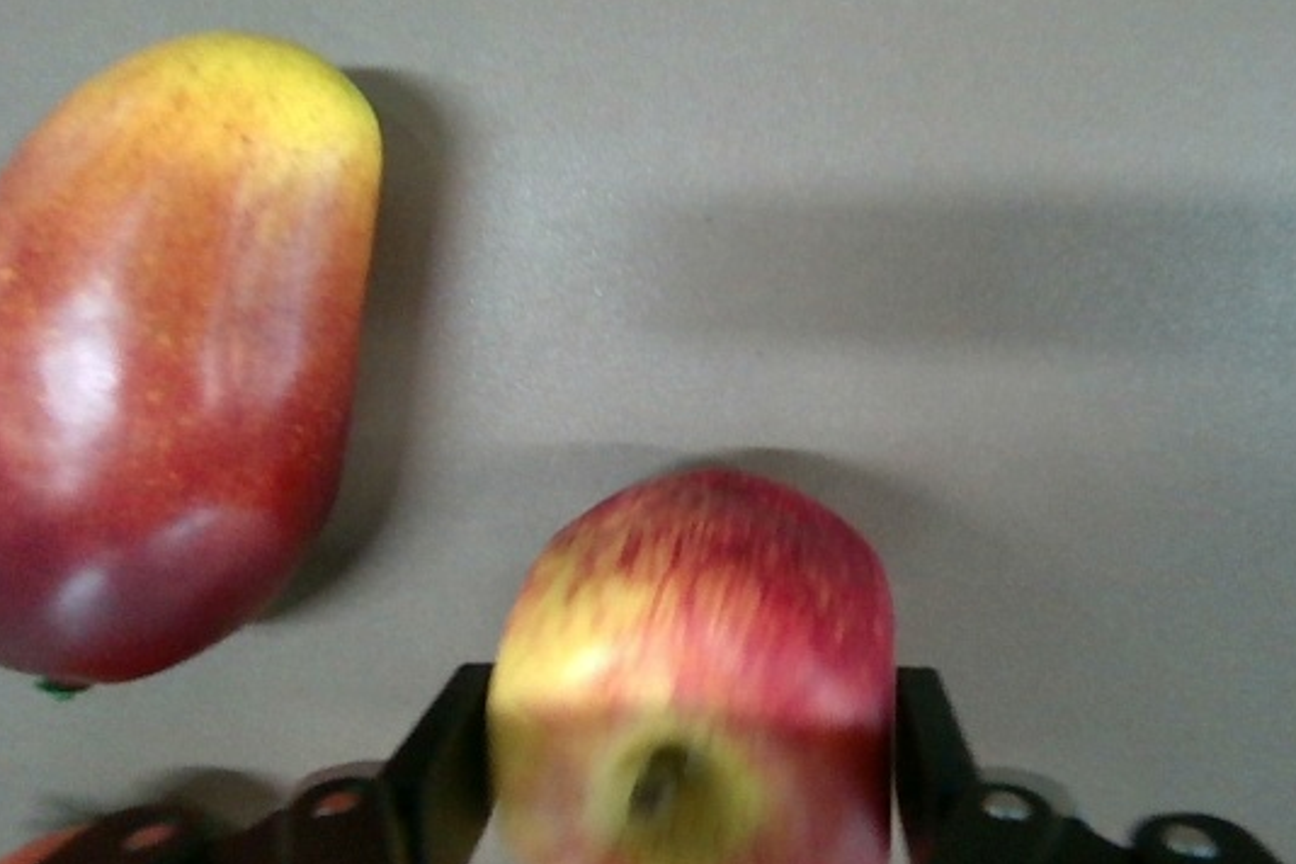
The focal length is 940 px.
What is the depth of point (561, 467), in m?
0.20
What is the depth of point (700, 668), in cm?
12.4
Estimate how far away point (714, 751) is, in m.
0.12
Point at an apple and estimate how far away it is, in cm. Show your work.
Pixel: (690, 688)
Endpoints: (488, 704), (891, 718)
Span in the image = √((891 - 488)² + (718 - 704)²) = 403 px
Physical span ≈ 5.8 cm
Depth = focal length × physical span / span in the image = 940 × 5.8 / 403 = 13.5 cm
